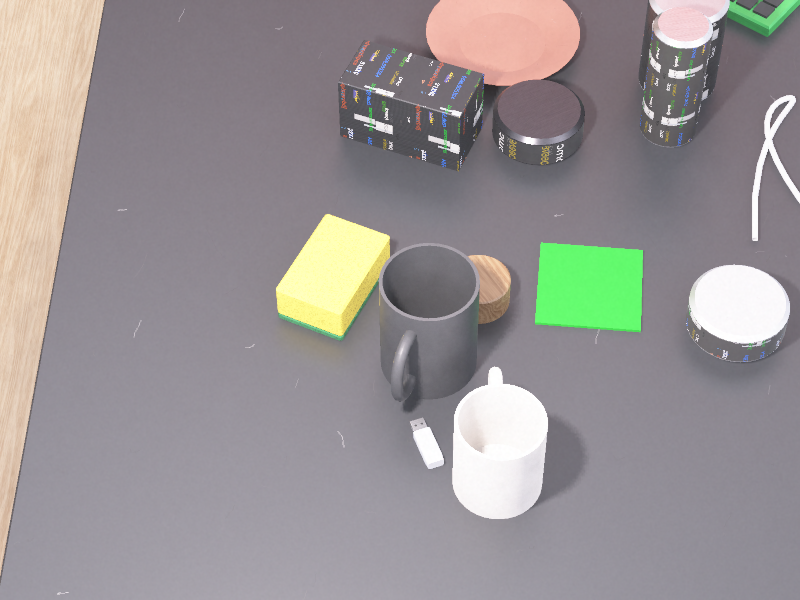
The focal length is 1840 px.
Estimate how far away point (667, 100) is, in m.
1.67
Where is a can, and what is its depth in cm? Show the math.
Position in the image: (737, 313)
Opposite edges: (688, 302), (786, 324)
Apparent size = sqrt((786 - 688)**2 + (324 - 302)**2) = 100 px
Actual size ~ 8.4 cm
Depth = focal length * actual size / apparent size = 1840 * 8.4 / 100 = 154.6 cm
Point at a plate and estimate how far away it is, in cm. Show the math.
Position in the image: (504, 37)
Opposite edges: (428, 43), (578, 43)
Apparent size = 578 - 428 = 150 px
Actual size ~ 14.5 cm
Depth = focal length * actual size / apparent size = 1840 * 14.5 / 150 = 177.9 cm
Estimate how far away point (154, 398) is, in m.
1.54
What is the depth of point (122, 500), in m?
1.48
